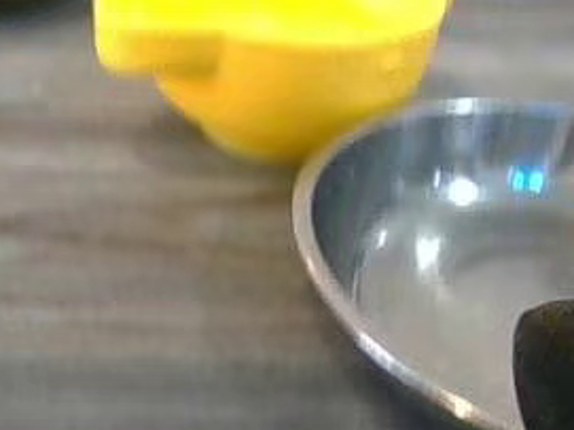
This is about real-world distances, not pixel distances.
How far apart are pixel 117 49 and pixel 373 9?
9.6 cm

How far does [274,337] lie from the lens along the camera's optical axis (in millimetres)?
231

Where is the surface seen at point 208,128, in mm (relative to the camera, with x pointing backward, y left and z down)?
(-292, 27, -29)

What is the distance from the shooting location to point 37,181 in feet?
0.92

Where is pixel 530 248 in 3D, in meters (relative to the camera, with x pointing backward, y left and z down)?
(-0.272, -0.074, 0.011)

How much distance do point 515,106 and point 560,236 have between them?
44 millimetres

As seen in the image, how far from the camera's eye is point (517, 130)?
0.29m

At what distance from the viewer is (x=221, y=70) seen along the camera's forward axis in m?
0.27

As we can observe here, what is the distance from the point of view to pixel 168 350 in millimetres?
222

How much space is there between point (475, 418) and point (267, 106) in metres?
0.13

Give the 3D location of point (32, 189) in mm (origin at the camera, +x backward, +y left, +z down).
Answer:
(-276, 84, -8)

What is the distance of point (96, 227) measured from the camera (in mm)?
262

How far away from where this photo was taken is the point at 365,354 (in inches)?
7.82

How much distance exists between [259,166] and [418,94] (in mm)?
94

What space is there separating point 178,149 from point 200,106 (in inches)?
1.09

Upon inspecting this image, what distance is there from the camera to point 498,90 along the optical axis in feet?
1.22

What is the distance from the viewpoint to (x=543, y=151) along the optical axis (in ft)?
0.94
